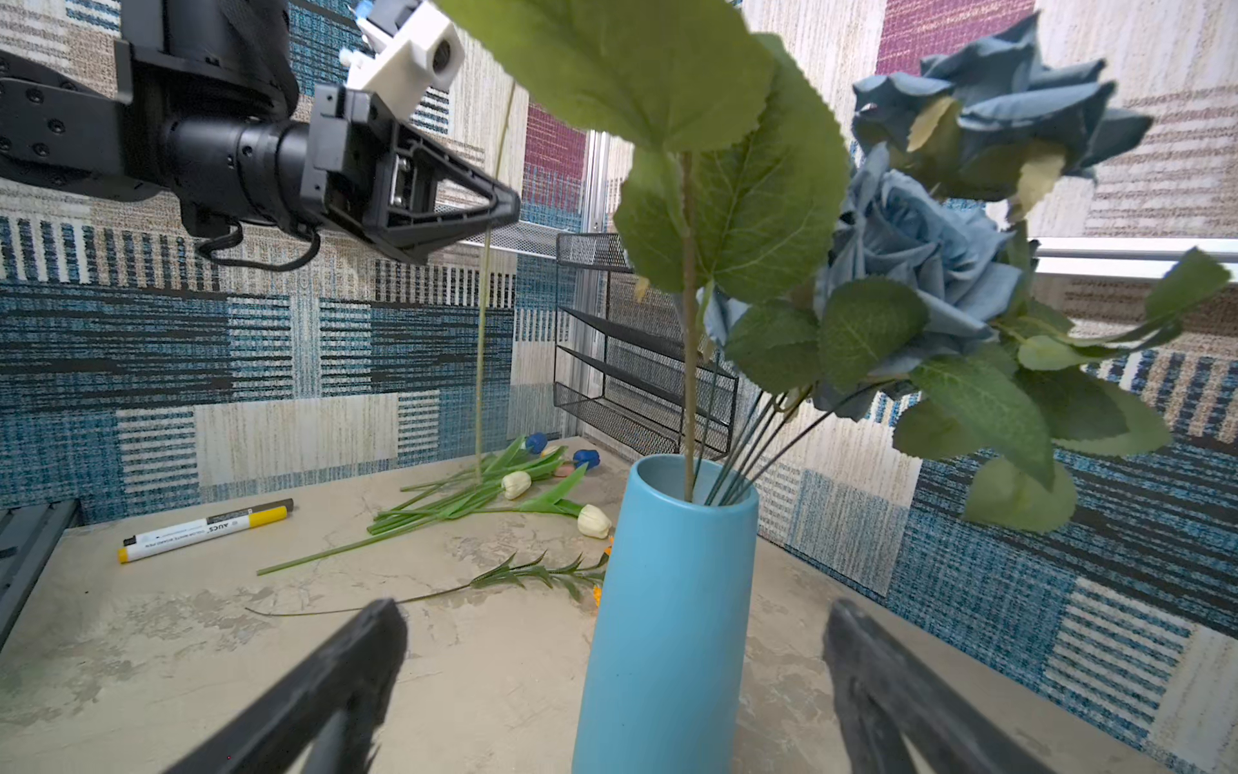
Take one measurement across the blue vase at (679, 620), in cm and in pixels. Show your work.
Physical size ≈ 7.8 cm
Opposite edges: (599, 611), (746, 629)
Size in pixels = √((746 − 599)² + (629 − 611)²) = 148 px
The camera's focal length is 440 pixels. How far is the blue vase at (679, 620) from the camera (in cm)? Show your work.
Distance from the camera = focal length × physical size / size in pixels = 440 × 7.8 / 148 = 23.2 cm
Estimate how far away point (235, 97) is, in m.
0.253
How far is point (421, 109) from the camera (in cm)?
67.8
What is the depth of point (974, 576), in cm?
47.5
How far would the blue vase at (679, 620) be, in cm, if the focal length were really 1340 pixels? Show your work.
Distance from the camera = focal length × physical size / size in pixels = 1340 × 7.8 / 148 = 70.6 cm
